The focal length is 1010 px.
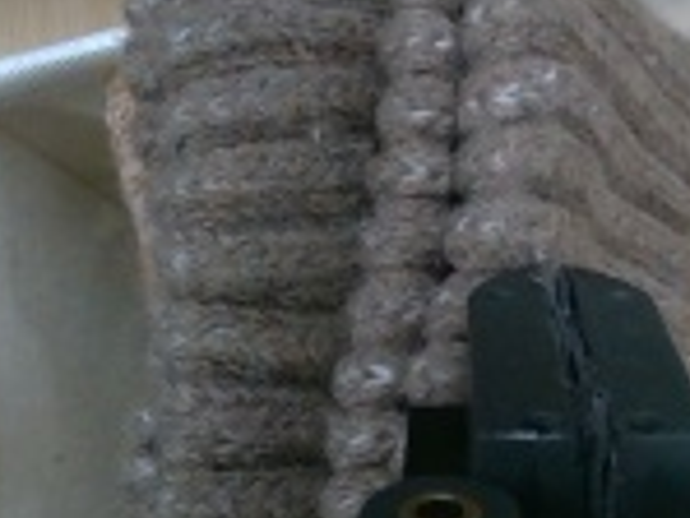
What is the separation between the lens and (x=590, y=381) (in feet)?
0.278

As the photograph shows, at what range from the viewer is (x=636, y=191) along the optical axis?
13.1 centimetres

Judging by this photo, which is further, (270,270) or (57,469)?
(57,469)

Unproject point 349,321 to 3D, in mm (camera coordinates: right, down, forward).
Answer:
(1, 7, 114)

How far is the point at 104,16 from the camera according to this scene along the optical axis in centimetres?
25.7

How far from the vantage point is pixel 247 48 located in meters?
0.115

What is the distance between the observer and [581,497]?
3.00 inches

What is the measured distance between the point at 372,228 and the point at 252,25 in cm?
2.7

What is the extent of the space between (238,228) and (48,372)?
75 mm

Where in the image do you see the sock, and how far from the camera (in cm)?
[414, 196], 11.2 cm

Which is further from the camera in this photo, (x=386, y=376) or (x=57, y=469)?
(x=57, y=469)

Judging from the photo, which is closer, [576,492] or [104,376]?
[576,492]

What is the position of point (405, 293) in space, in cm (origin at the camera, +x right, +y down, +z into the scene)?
(0.7, 0.4, 10.8)

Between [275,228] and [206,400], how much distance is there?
20 millimetres

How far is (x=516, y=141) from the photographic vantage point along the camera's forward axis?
0.350 ft

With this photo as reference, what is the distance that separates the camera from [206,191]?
0.111 meters

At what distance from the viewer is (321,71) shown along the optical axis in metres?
0.119

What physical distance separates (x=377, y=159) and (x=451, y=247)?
0.016m
